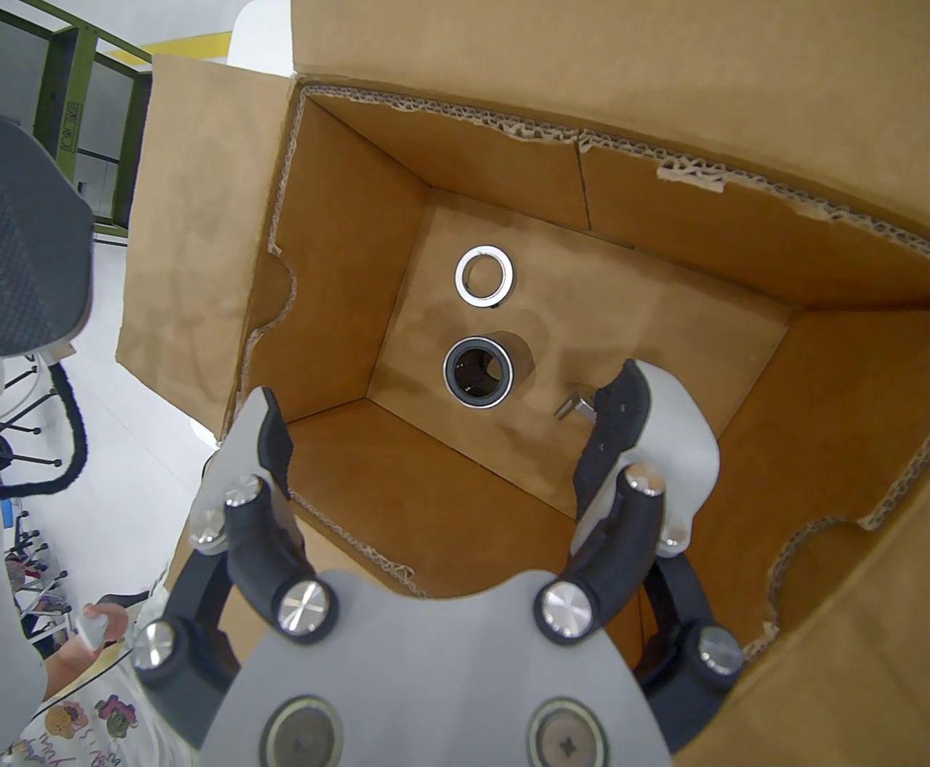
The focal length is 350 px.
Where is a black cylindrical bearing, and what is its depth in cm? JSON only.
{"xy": [478, 373], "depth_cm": 27.4}
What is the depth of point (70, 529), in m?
2.282
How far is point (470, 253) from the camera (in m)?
0.285
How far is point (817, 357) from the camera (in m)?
0.168
